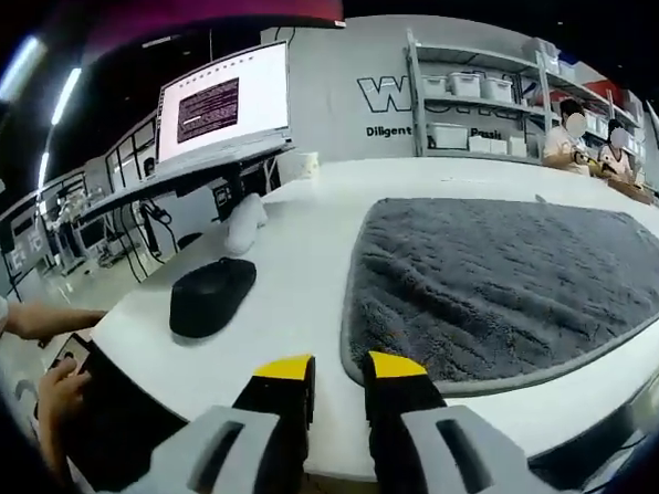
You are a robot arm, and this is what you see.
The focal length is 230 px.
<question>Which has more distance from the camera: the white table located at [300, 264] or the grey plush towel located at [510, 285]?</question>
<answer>white table</answer>
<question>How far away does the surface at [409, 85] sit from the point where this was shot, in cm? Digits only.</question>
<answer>215.6</answer>
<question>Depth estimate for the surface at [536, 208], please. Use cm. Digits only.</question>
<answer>28.4</answer>
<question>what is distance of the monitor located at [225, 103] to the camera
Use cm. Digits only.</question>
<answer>38.7</answer>
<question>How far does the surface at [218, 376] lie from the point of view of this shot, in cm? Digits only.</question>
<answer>12.2</answer>
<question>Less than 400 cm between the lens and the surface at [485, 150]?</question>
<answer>Yes</answer>
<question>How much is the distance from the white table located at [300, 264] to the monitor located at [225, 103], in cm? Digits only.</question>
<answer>40.0</answer>
